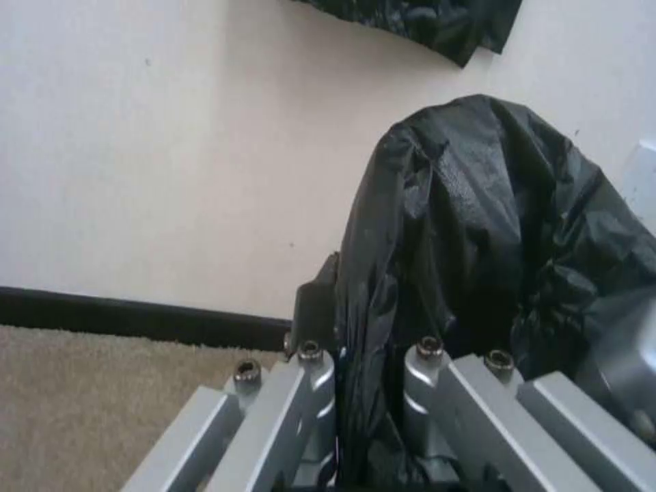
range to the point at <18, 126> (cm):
39.0
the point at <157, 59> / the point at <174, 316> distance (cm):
29.4
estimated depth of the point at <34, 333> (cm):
49.7
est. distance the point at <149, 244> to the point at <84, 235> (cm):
8.5
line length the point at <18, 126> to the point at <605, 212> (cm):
55.0
